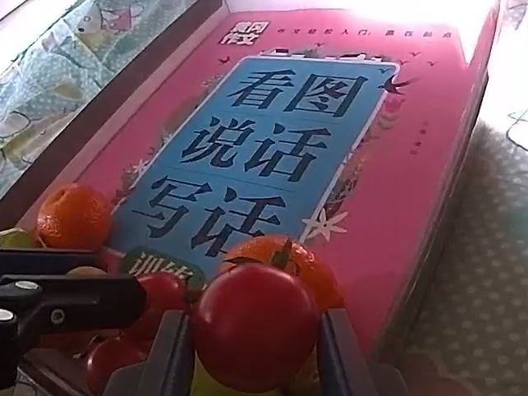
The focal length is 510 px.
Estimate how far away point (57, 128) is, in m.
0.363
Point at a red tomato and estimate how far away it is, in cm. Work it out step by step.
Position in the image: (256, 318)
Edges: (218, 380), (289, 274)
Size in the image = √((289 - 218)² + (380 - 274)²) = 128 px
Real size ≈ 3.1 cm
Distance from the camera = focal length × real size / size in the image = 510 × 3.1 / 128 = 12.4 cm
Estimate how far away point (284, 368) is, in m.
0.114
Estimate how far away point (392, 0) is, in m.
0.312
